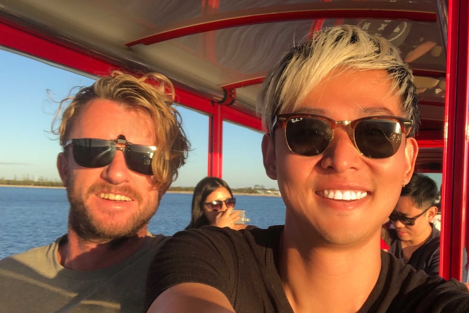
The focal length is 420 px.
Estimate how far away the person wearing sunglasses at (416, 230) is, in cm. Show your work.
Endpoints: (415, 173), (415, 269)
True size ≈ 25.3 cm
Size in pixels = 269 − 173 = 96 px
Distance from the camera = focal length × true size / size in pixels = 420 × 25.3 / 96 = 110.7 cm
